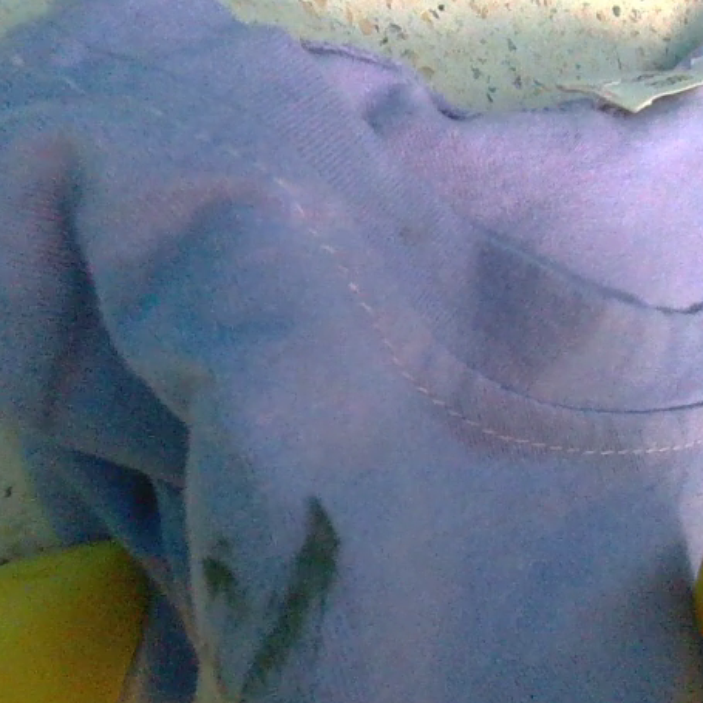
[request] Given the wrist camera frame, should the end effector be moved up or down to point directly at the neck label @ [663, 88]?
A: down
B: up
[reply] B
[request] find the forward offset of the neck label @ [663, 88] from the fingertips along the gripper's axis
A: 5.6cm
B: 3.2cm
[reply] A
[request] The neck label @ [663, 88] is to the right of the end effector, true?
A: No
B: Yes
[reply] B
